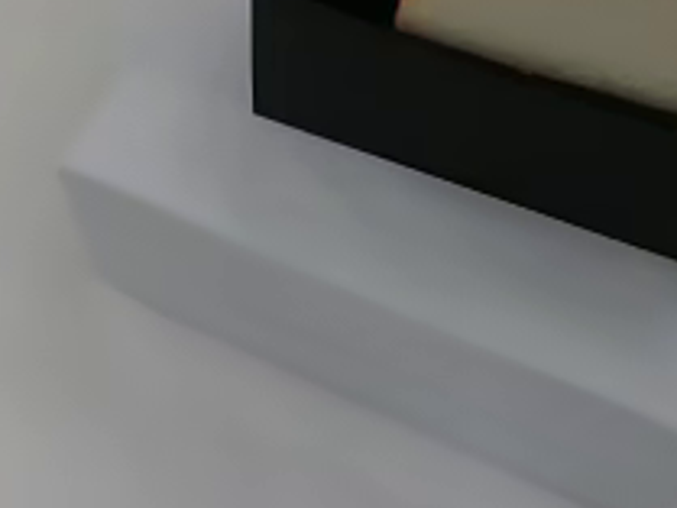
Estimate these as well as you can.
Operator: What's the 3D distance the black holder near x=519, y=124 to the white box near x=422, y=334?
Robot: Roughly 0.088 meters.
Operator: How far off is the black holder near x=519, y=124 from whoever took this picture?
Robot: Roughly 0.345 meters.
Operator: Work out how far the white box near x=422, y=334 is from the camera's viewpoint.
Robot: Roughly 0.376 meters.
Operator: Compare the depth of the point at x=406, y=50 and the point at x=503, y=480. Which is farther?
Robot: The point at x=503, y=480.
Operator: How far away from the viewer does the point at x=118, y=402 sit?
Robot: Roughly 0.452 meters.
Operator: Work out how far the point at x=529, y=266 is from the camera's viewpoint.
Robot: Roughly 0.382 meters.
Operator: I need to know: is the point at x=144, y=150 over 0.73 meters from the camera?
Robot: No.
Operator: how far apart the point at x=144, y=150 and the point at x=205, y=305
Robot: Roughly 0.085 meters.
